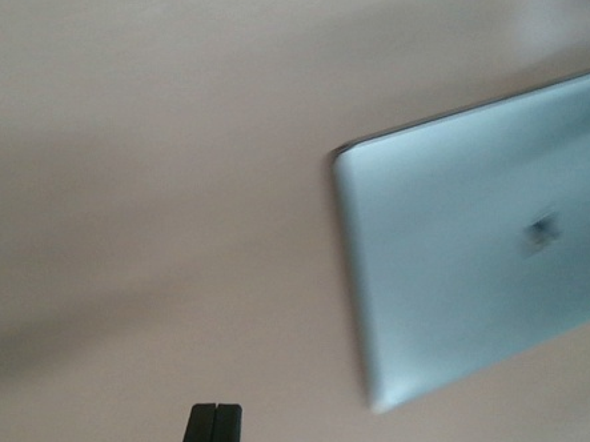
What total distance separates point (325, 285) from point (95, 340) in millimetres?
158

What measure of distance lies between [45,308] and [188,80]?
0.157 meters

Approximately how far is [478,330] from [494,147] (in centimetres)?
14.8

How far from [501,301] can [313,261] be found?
174 millimetres

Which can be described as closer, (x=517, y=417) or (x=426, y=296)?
(x=426, y=296)

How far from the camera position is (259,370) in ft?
1.184

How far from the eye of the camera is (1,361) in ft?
0.943

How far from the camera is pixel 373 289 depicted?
37.6cm

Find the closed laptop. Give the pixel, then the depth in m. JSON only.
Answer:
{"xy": [512, 233], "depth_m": 0.414}

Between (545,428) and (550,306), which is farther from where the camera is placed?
(545,428)

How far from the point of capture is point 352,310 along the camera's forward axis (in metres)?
0.379

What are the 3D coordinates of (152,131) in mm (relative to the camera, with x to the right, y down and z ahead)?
(-81, -51, 290)

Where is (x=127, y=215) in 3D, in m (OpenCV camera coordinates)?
(-0.099, -0.003, 0.296)

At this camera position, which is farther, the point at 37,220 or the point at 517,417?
the point at 517,417

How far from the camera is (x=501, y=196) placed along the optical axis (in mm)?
399

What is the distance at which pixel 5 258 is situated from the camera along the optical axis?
0.275 metres

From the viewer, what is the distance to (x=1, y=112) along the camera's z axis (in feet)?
0.840

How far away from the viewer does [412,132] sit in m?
0.354
